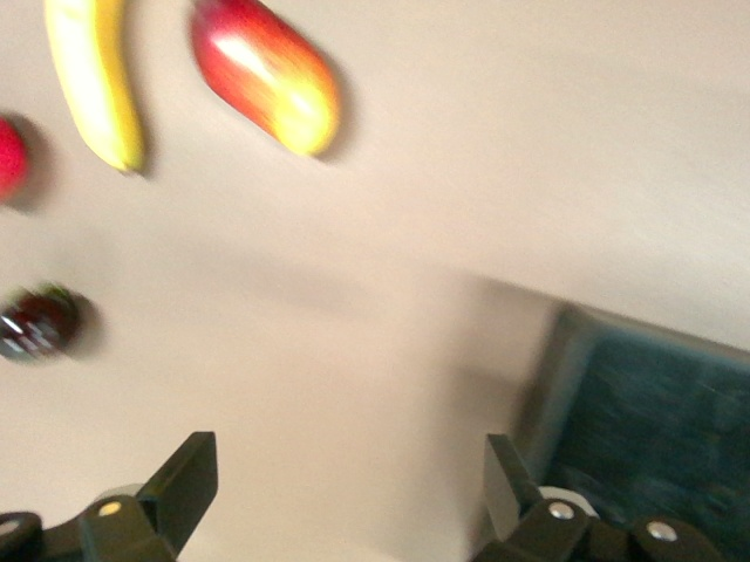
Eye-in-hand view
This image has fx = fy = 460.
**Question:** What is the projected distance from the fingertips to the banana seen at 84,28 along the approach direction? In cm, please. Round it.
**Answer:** 17

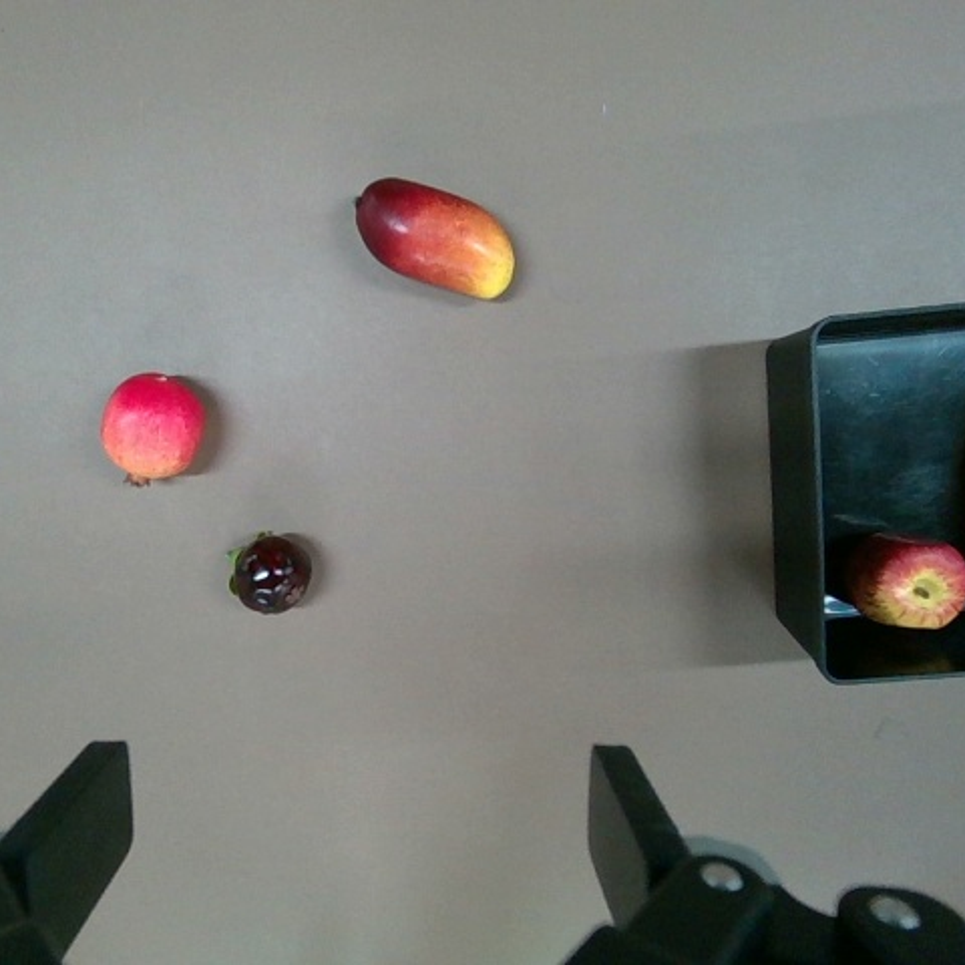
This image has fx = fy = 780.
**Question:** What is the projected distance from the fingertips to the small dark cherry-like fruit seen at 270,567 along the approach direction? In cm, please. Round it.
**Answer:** 42

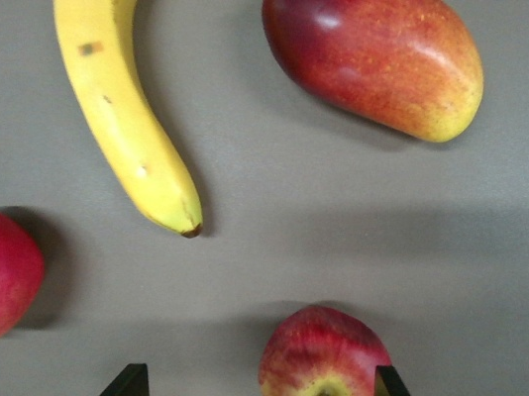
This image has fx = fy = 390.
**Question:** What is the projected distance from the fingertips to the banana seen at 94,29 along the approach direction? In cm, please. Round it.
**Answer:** 4

